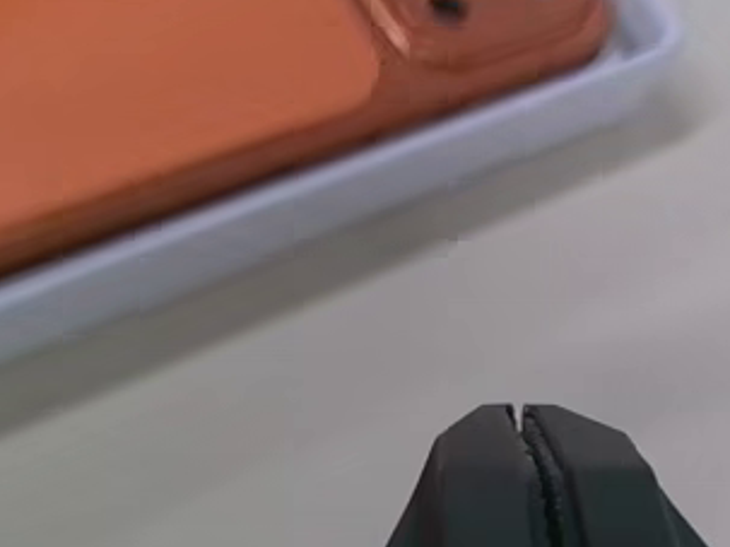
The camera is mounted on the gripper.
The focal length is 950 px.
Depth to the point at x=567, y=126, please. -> 18.9 cm.
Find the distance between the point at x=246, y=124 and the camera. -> 16.7 cm.
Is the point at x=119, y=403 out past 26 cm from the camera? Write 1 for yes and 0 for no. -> 0
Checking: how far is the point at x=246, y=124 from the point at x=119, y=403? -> 5.2 cm.
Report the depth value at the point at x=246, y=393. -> 15.4 cm.
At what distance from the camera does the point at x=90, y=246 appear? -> 15.7 cm.
